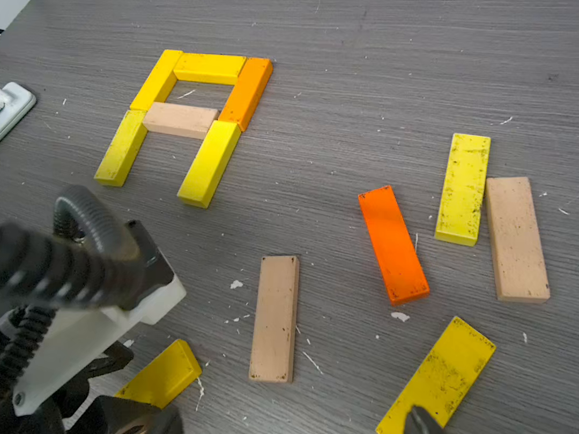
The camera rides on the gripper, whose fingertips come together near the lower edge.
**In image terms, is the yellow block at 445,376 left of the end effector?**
no

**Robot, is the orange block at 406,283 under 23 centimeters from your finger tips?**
yes

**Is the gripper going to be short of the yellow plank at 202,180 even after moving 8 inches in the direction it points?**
yes

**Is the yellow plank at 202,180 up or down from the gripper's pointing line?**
In the gripper's frame, pointing straight at the yellow plank at 202,180 requires the gripper to move down.

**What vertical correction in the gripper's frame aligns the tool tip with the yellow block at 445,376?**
It's 9.9 centimeters down.

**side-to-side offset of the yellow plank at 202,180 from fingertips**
Close to 9.8 centimeters left.

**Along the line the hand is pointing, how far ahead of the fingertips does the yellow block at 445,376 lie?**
That'd be 10.1 centimeters.

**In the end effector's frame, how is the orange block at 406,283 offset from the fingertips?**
Shift 7.3 centimeters right, 6.7 centimeters down and 15.0 centimeters forward.

